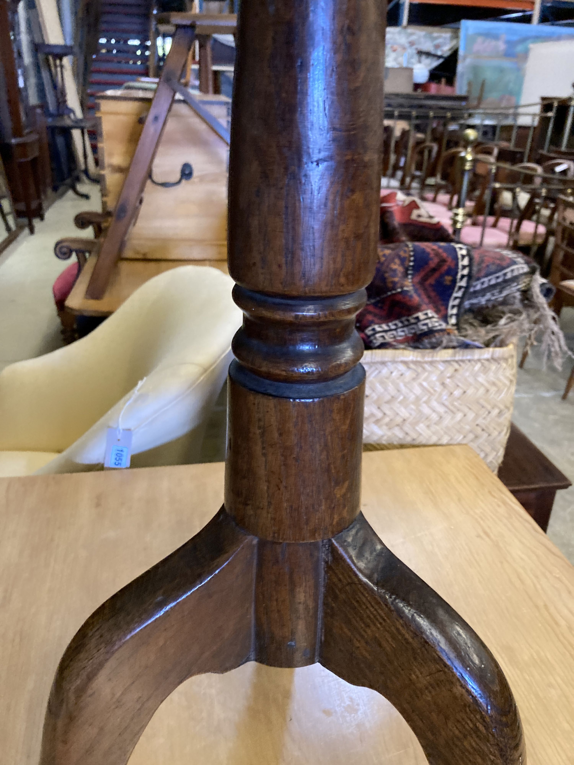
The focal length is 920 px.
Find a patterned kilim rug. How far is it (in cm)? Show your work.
Position in the image: (415, 294)
Edge pixels: (364, 343), (465, 245)
Apparent size = √((465 - 364)² + (343 - 245)²) = 141 px
Physical size ≈ 35.7 cm
Depth = focal length · physical size / apparent size = 920 · 35.7 / 141 = 232.9 cm
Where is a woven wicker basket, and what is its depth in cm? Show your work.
Position in the image: (440, 399)
Edge pixels: (365, 399), (512, 399)
Apparent size = 512 - 365 = 147 px
Physical size ≈ 36.3 cm
Depth = focal length · physical size / apparent size = 920 · 36.3 / 147 = 227.2 cm
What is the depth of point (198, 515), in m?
1.88
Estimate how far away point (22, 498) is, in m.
1.90
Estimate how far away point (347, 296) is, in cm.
137.9
